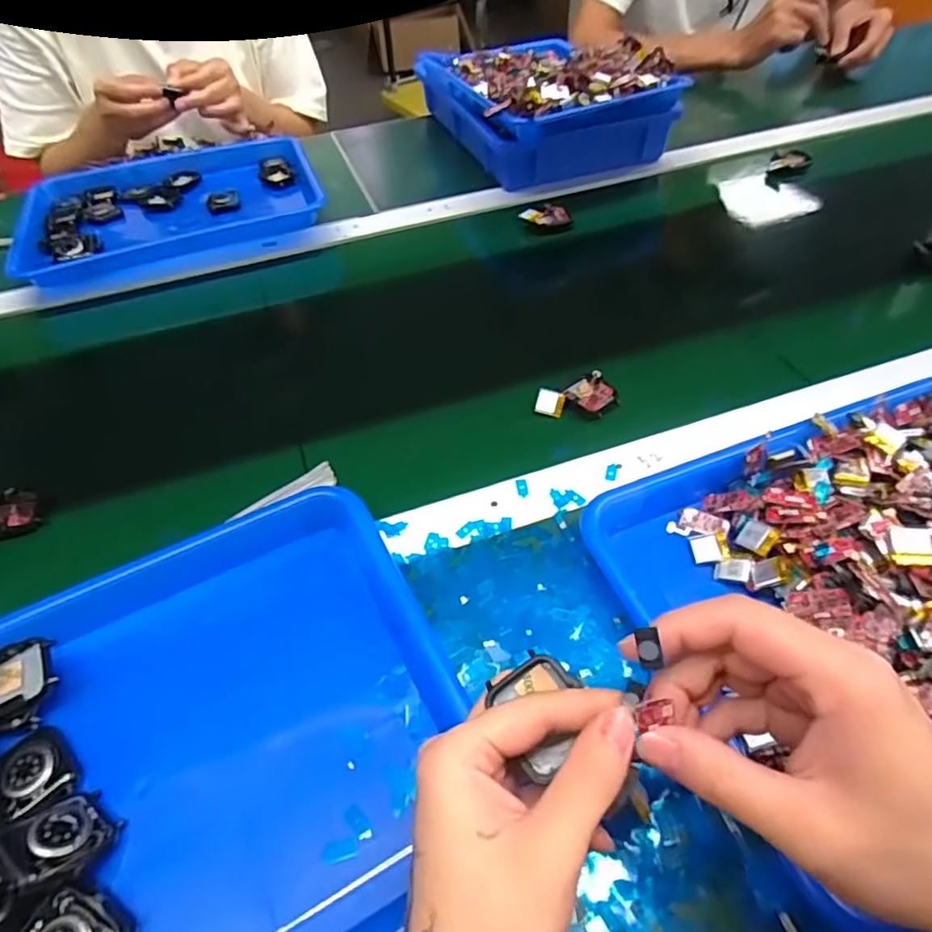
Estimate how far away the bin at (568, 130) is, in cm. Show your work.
Edge pixels: (429, 111), (689, 82)
True size ≈ 34.9 cm
Size in pixels = √((689 - 429)² + (111 - 82)²) = 262 px
Focal length ≈ 600 px
Distance = focal length · true size / size in pixels = 600 · 34.9 / 262 = 79.9 cm
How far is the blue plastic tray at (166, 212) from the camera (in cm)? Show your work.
Edge pixels: (6, 257), (320, 184)
True size ≈ 38.8 cm
Size in pixels = √((320 - 6)² + (257 - 184)²) = 322 px
Distance = focal length · true size / size in pixels = 600 · 38.8 / 322 = 72.3 cm
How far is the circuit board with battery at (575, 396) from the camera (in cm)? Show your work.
Edge pixels: (534, 413), (613, 386)
True size ≈ 6.8 cm
Size in pixels = √((613 - 534)² + (413 - 386)²) = 83 px
Distance = focal length · true size / size in pixels = 600 · 6.8 / 83 = 49.2 cm
